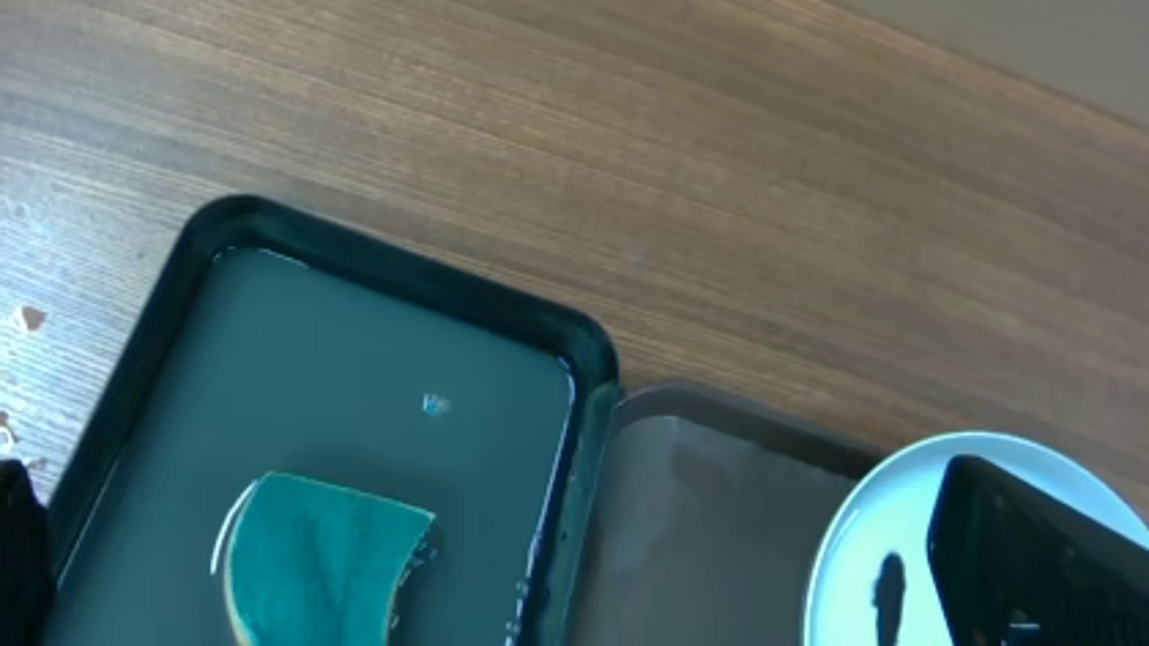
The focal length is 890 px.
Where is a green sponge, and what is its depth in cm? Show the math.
Location: (321, 537)
Edge pixels: (226, 567), (390, 608)
Span in the image = √((390 - 226)² + (608 - 567)²) = 169 px
Actual span ≈ 6.1 cm
Distance from the camera = focal length · actual span / span in the image = 890 · 6.1 / 169 = 32.1 cm
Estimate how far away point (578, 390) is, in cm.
39.3
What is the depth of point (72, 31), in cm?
42.6
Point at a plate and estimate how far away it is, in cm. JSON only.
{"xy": [876, 532], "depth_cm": 37.6}
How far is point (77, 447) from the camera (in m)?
0.31
